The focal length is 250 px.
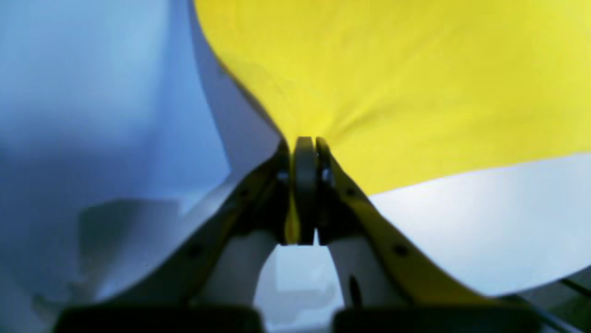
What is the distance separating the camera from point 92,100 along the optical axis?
0.400ft

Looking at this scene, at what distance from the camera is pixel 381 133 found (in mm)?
151

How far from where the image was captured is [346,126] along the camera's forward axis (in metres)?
0.145

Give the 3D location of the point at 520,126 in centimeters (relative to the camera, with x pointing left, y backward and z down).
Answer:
(-14.9, -16.8, -2.9)

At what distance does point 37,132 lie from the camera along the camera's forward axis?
0.396 feet

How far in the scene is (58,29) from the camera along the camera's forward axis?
0.376 ft

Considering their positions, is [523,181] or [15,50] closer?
[15,50]

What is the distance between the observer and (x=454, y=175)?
165 millimetres

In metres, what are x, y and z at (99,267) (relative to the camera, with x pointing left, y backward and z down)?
(0.110, -0.135, 0.053)

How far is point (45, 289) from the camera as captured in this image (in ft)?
0.434

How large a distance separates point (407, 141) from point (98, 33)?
173 millimetres

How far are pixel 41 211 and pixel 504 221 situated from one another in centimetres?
28.5

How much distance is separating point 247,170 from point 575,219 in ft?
0.811

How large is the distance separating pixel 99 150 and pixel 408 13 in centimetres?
18.3

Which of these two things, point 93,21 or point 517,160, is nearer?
point 93,21

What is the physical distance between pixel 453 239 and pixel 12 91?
26.5 centimetres

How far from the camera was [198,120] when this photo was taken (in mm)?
131

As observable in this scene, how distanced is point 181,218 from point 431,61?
0.559ft

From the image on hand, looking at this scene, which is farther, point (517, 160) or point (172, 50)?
point (517, 160)

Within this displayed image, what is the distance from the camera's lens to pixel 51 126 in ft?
0.398

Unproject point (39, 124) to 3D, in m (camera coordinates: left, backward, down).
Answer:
(0.128, -0.120, -0.022)
